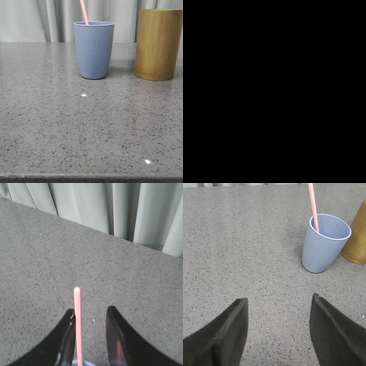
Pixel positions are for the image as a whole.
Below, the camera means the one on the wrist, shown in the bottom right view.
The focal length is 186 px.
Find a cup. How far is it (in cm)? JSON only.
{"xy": [323, 244], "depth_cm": 32.9}
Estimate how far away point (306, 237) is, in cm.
35.6
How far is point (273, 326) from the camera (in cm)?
30.6
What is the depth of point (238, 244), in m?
0.426
